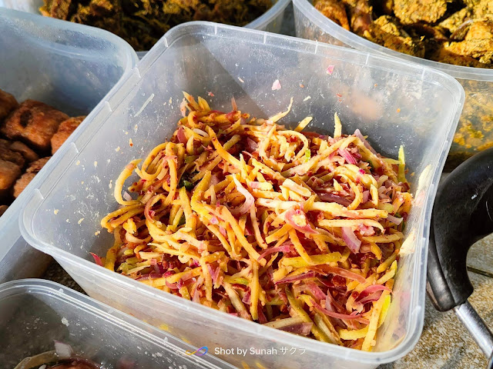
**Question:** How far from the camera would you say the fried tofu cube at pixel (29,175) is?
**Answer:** 372 mm

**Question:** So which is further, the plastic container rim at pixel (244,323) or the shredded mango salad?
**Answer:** The shredded mango salad

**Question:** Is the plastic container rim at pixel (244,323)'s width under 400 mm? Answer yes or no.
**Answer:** Yes

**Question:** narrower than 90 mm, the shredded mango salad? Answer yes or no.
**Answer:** No

